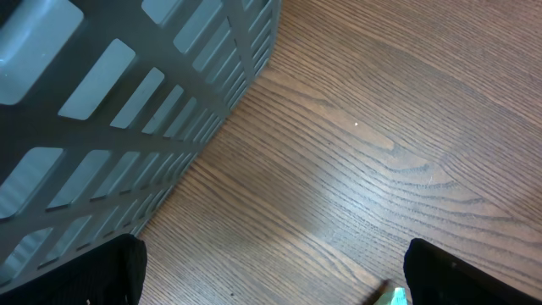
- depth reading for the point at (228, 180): 28.6 centimeters
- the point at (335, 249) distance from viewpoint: 27.6 centimeters
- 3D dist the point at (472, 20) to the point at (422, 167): 16.2 centimeters
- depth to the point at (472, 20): 28.2 centimeters
